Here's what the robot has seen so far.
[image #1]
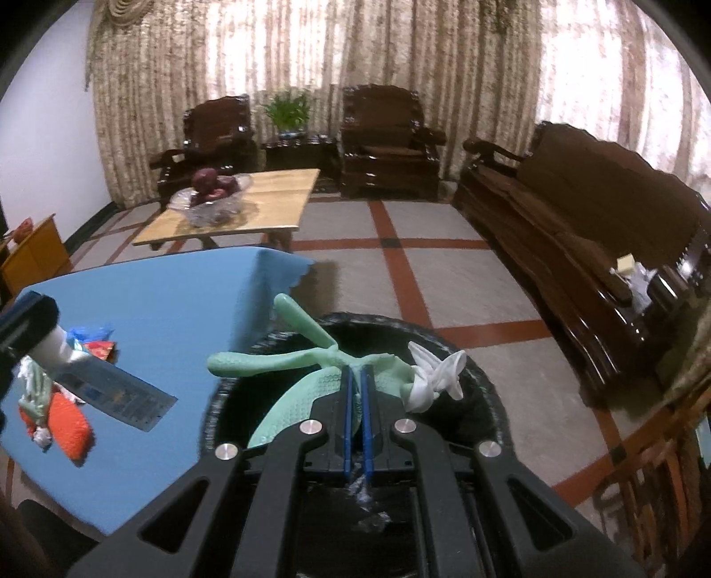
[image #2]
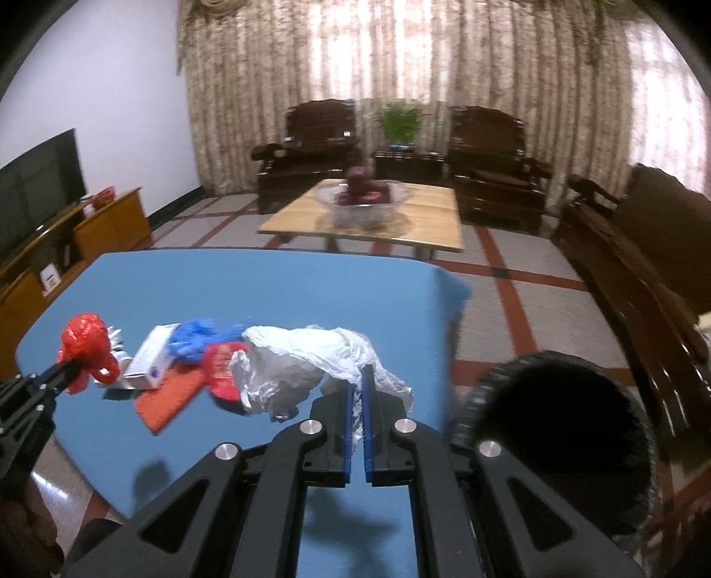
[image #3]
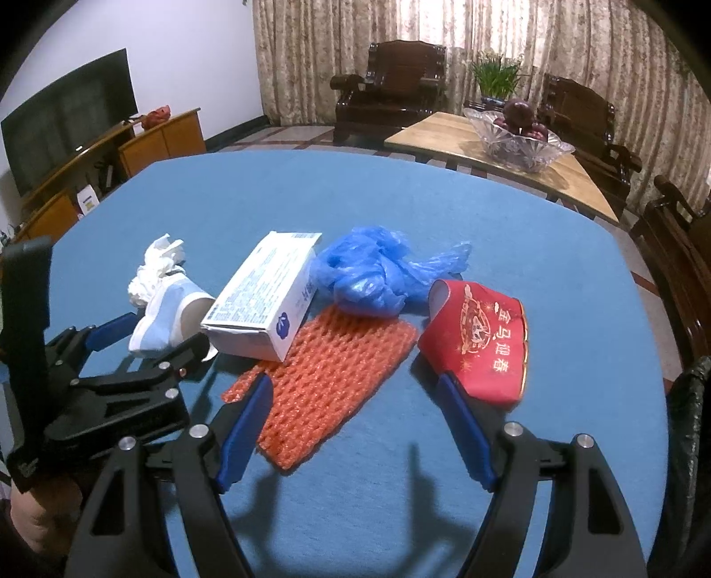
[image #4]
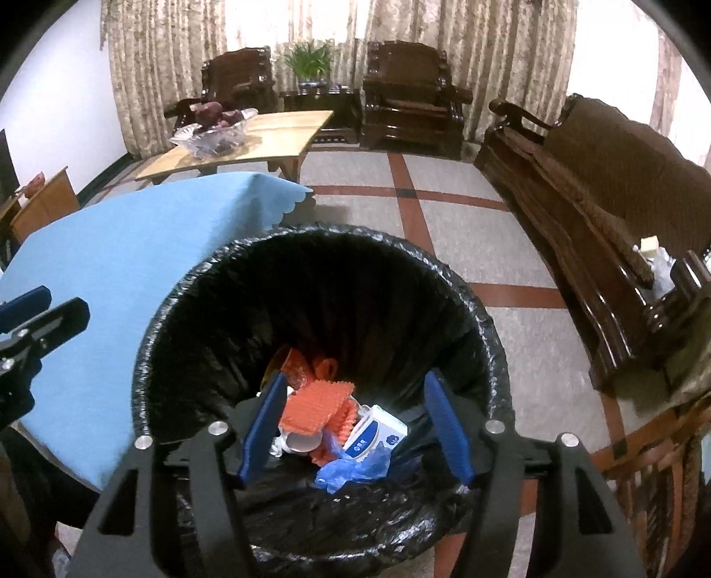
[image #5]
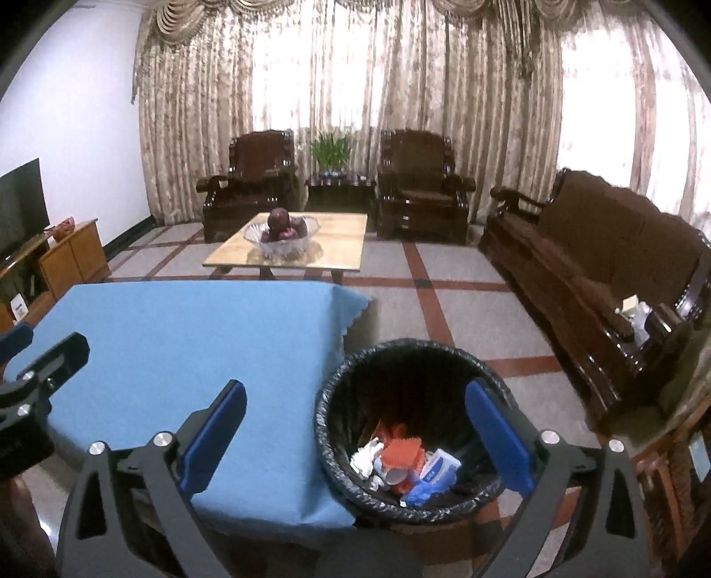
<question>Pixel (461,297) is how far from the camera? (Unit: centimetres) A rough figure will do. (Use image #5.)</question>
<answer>Approximately 161 cm.</answer>
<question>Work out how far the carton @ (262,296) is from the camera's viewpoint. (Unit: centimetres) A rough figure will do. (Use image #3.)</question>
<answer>Roughly 18 cm.</answer>
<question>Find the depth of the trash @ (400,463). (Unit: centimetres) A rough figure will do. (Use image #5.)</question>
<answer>It's roughly 45 cm from the lens.</answer>
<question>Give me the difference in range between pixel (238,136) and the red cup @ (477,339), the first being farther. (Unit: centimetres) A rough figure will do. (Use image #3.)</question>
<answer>242 cm more distance.</answer>
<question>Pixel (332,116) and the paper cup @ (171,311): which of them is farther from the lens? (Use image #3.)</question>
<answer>My answer is pixel (332,116).</answer>
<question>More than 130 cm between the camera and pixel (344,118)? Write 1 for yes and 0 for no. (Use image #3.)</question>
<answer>1</answer>
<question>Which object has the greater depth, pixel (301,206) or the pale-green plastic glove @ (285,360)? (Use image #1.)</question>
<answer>Pixel (301,206) is the farther one.</answer>
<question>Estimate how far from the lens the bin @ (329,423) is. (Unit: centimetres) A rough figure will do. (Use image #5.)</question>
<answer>It's about 38 cm away.</answer>
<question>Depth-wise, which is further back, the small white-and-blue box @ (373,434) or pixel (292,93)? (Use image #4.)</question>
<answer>That would be pixel (292,93).</answer>
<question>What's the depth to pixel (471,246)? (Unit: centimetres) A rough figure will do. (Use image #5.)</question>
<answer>Close to 232 cm.</answer>
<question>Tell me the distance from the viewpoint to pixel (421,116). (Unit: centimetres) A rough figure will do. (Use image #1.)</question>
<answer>Close to 218 cm.</answer>
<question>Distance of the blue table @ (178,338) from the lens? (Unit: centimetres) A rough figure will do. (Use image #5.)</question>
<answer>Roughly 54 cm from the viewpoint.</answer>
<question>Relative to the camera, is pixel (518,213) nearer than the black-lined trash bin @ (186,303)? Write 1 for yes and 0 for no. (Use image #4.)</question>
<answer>0</answer>
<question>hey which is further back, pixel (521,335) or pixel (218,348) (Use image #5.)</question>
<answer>Pixel (521,335) is the more distant one.</answer>
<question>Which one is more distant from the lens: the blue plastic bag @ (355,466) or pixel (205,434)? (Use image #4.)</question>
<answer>The blue plastic bag @ (355,466), I'd say.</answer>
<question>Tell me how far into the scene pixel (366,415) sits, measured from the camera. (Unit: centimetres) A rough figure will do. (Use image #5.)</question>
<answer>Looks like 52 cm.</answer>
